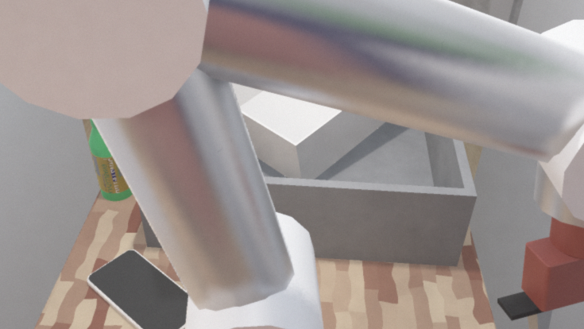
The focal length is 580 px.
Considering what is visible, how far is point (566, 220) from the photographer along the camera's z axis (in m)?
0.43

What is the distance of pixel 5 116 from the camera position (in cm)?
112.4

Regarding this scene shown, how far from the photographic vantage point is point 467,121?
351mm

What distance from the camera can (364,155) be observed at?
915 millimetres

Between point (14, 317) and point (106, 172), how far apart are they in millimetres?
583

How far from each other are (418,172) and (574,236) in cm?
43.3

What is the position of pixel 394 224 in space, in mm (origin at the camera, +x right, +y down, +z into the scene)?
(124, 73, 701)

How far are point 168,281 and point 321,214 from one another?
200 mm

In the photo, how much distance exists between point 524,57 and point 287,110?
62.7 centimetres

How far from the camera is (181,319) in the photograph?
66.0 centimetres

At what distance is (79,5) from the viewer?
0.815 ft

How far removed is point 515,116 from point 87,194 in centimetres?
137.2

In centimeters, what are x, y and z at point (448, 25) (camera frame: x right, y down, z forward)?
(8.9, -7.9, 32.8)

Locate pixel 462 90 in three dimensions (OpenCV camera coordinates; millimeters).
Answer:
(98, -43, 335)

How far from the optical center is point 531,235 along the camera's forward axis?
1124 millimetres

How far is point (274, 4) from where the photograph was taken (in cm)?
28.7

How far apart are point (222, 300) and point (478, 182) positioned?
1.22m

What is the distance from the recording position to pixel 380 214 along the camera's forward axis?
0.69 meters
